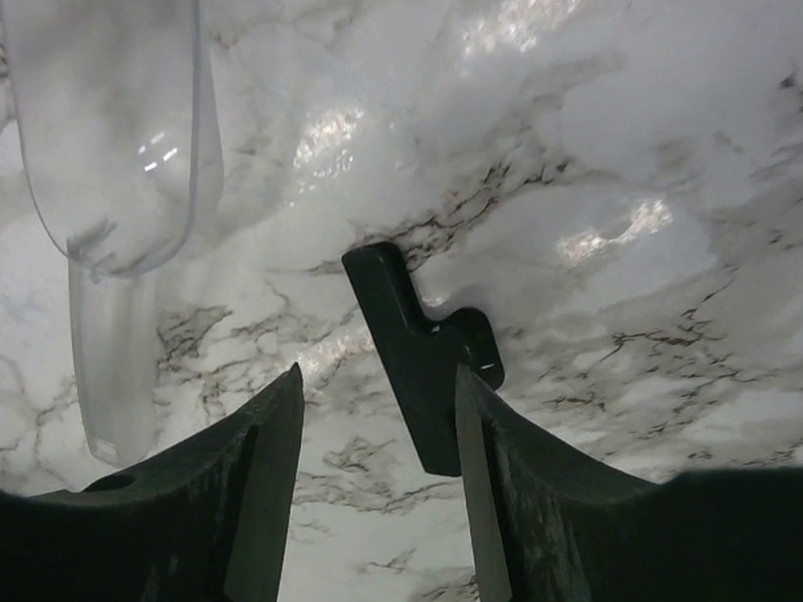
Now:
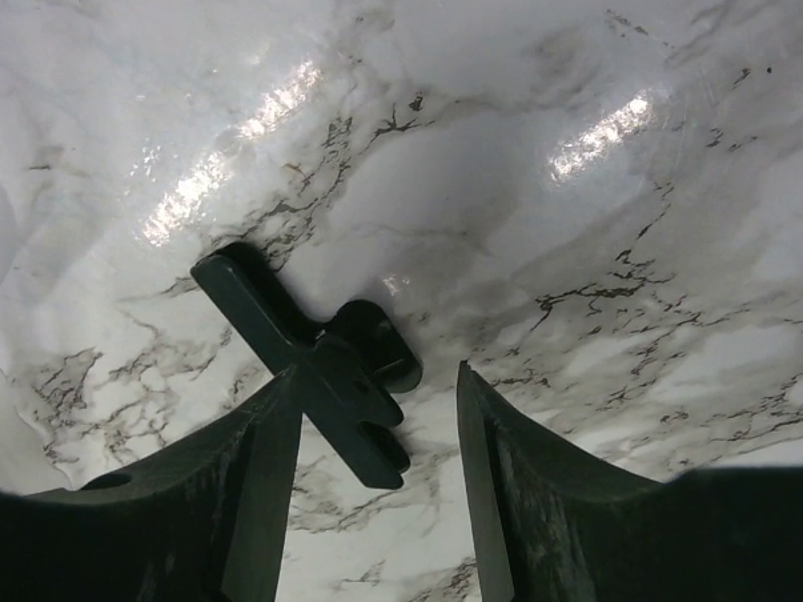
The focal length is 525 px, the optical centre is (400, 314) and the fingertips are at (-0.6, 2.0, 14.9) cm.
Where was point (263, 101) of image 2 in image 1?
[444, 140]
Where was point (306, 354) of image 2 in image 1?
[421, 343]
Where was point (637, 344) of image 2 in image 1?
[683, 387]
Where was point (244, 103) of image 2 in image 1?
[430, 137]
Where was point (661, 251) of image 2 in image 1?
[718, 314]
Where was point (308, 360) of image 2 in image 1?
[420, 350]
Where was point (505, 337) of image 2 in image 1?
[579, 361]
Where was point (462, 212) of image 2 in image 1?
[574, 255]
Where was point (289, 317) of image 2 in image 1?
[413, 311]
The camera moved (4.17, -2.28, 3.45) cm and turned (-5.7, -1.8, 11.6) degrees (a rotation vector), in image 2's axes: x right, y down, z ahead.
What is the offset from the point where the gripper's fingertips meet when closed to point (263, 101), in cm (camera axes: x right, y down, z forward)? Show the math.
Same point in image 1: (444, 140)
Lens distortion: small
Corrected for the turn = (444, 140) rotated by (5.7, 1.8, -11.6) degrees = (420, 72)
Shift in x = 420 − 263 = 157 px
Pixels from centre = 420 − 400 = 20 px
Depth = (focal length × move right − pixels from centre × move ahead) ÷ shift = (525 × 4.17 − 20 × 3.45) ÷ 157 = (2189.25 − 69) ÷ 157 = 2120.25 ÷ 157 = 13.5 cm
Right of the camera = (x − centre x) × depth ÷ focal length = (263 − 400) × 13.5 ÷ 525 = -3.5 cm
Down from the camera = (y − centre y) × depth ÷ focal length = (101 − 314) × 13.5 ÷ 525 = -5.5 cm
Offset = (right, down, depth) − fingertips = (-3.5, -5.5, 13.5) − (-0.6, 2.0, 14.9) = (-2.9, -7.5, -1.4) cm
Would the fingertips close on that exact spot? no
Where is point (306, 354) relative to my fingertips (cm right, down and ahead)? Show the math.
Same point in image 1: (421, 343)
Lens distortion: small
Corrected for the turn = (421, 343) rotated by (5.7, 1.8, -11.6) degrees = (438, 285)
Shift in x = 438 − 306 = 132 px
Pixels from centre = 438 − 400 = 38 px
Depth = (focal length × move right − pixels from centre × move ahead) ÷ shift = (525 × 4.17 − 38 × 3.45) ÷ 132 = (2189.25 − 131.1) ÷ 132 = 2058.15 ÷ 132 = 15.6 cm
Right of the camera = (x − centre x) × depth ÷ focal length = (306 − 400) × 15.6 ÷ 525 = -2.8 cm
Down from the camera = (y − centre y) × depth ÷ focal length = (354 − 314) × 15.6 ÷ 525 = 1.2 cm
Offset = (right, down, depth) − fingertips = (-2.8, 1.2, 15.6) − (-0.6, 2.0, 14.9) = (-2.2, -0.8, 0.7) cm
Would the fingertips close on that exact spot? maybe
